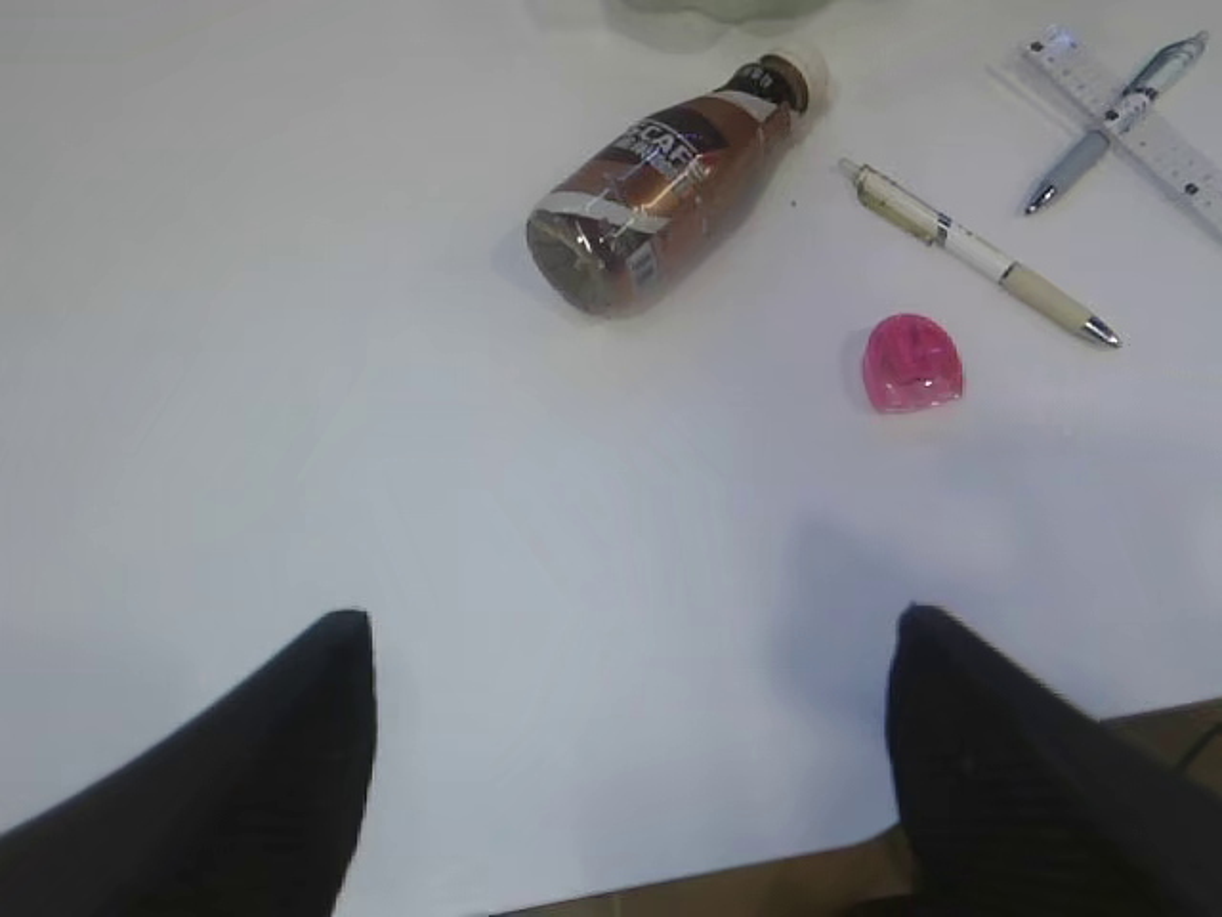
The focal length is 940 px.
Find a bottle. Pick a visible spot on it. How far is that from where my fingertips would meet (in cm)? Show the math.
Where the fingertips would meet: at (630, 674), depth ≈ 12.0 cm
Bottle: at (638, 211), depth ≈ 38.9 cm
Ahead = object depth − fingertip depth = 38.9 − 12.0 = 26.9 cm
Right of the fingertips ≈ 0.8 cm
Down from the fingertips ≈ -12.1 cm
Straight-line distance = √(ahead² + right² + down²) = √(26.9² + 0.8² + (-12.1)²) = 29.5 cm
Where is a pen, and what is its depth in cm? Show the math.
Position in the image: (881, 195)
Edge pixels: (840, 168), (1116, 346)
Size in pixels = √((1116 − 840)² + (346 − 168)²) = 328 px
True size ≈ 14.9 cm
Distance = focal length × true size ÷ size in pixels = 940 × 14.9 ÷ 328 = 42.7 cm
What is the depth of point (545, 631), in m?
0.372
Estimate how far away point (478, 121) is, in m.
0.492
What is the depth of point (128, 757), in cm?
36.4
